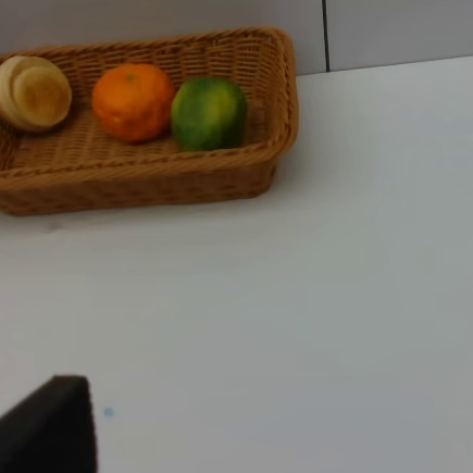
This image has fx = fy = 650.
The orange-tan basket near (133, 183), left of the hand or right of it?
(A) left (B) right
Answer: (A) left
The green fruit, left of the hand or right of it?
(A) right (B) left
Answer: (B) left
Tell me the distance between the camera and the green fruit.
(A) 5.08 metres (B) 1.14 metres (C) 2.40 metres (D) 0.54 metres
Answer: (D) 0.54 metres
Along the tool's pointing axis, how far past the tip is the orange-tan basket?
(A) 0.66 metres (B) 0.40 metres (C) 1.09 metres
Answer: (B) 0.40 metres
